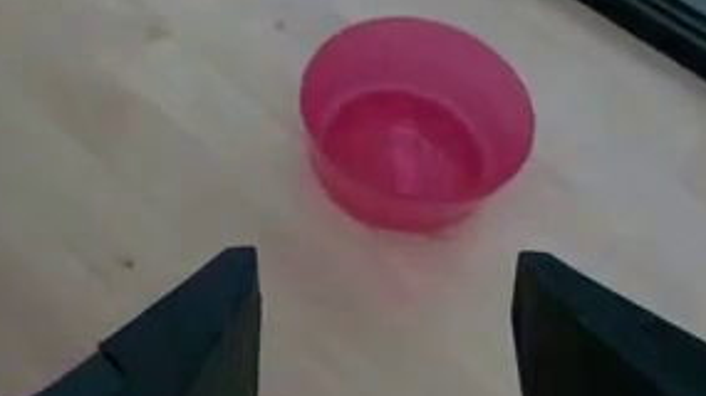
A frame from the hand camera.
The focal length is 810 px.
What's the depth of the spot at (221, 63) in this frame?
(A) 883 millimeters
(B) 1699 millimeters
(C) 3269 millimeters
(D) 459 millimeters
D
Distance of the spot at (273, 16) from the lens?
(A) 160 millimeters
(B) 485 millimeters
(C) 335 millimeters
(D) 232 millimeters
B
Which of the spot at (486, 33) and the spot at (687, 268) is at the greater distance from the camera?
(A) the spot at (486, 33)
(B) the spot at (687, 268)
A
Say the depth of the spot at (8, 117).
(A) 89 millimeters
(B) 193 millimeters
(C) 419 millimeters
C
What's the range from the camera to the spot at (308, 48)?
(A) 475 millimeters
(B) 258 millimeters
A
